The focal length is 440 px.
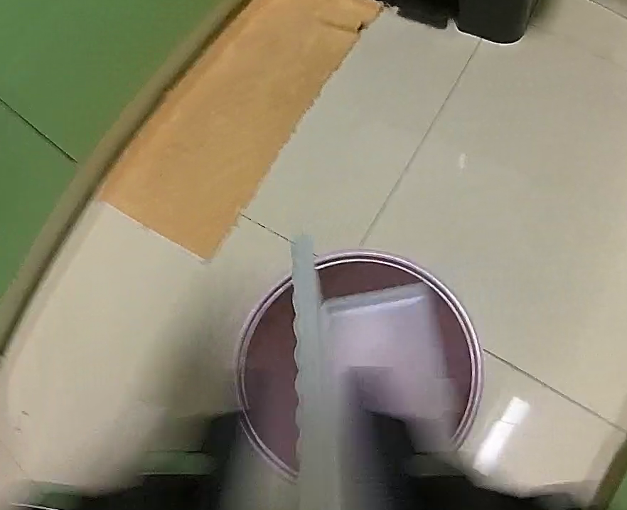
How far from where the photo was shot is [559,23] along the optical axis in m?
0.66

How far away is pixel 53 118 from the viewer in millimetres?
568

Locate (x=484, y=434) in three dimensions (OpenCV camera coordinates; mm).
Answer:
(216, 222, 486)

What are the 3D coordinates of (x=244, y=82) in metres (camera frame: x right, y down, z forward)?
(-0.120, -0.309, 0.733)

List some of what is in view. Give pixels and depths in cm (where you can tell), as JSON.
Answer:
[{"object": "bin", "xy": [467, 339], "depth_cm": 33.3}, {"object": "clear plastic container", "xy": [337, 383]}]

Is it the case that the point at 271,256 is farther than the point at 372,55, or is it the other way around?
the point at 372,55

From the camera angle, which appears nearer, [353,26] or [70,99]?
[70,99]

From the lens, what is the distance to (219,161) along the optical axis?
0.69 meters

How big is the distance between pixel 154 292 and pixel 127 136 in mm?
310

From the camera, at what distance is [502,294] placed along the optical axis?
0.54 metres

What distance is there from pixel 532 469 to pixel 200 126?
2.404 feet

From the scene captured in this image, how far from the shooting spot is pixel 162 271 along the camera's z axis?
64.5cm

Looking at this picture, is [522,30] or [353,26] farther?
[353,26]

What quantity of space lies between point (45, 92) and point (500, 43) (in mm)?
754

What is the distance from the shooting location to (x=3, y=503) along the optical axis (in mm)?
565

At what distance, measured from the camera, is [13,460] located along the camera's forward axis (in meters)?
0.59

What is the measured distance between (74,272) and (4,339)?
0.667 ft

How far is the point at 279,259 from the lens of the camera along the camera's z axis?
61.4 centimetres
